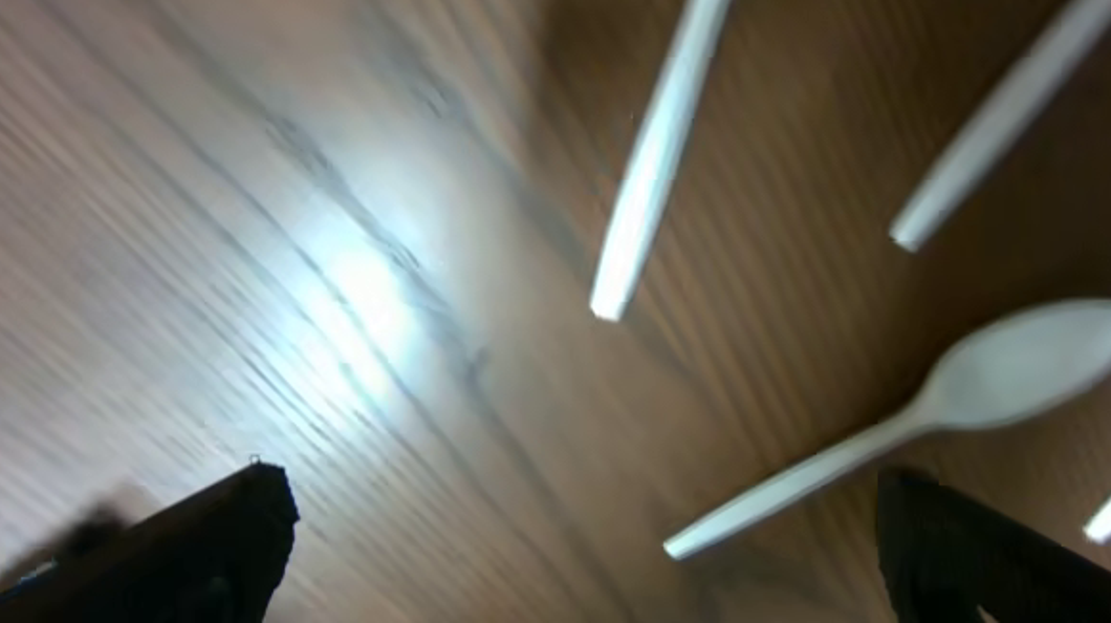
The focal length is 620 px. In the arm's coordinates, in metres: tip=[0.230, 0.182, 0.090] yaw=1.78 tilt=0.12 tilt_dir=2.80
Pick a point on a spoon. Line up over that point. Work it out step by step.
Spoon: at (1045, 352)
Where the gripper would land: (552, 274)
Gap right in the image ≈ 0.162 m
Gap up in the image ≈ -0.026 m
Image right, in the arm's axes = (cos(yaw), sin(yaw)) = (cos(1.78), sin(1.78)) = (-0.208, 0.978)
Image up, in the arm's axes = (-sin(yaw), cos(yaw)) = (-0.978, -0.208)
Move = gap right * image right + gap up * image up = 0.162 * (-0.208, 0.978) + (-0.026) * (-0.978, -0.208) = (-0.008, 0.164) m
New position = tip + move = (0.230, 0.182) + (-0.008, 0.164) = (0.222, 0.346) m
Distance to move = sqrt((-0.008)^2 + 0.164^2) = 0.164 m
Lined up to begin with (within 0.02 m)? 0.164 >= 0.02, so no
